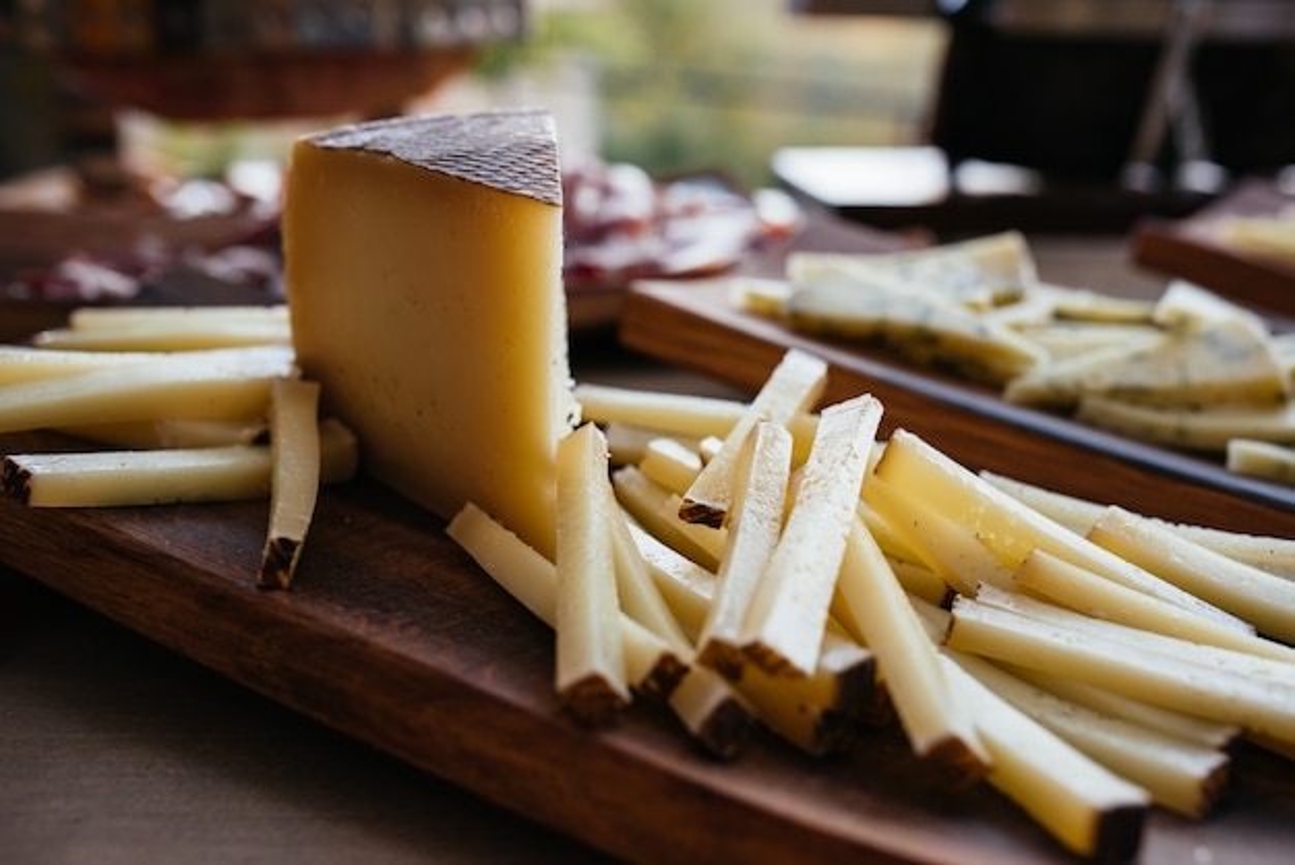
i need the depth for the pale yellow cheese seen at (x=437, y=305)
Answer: Approximately 45.4 cm
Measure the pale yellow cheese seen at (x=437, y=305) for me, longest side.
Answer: Approximately 12.0 cm
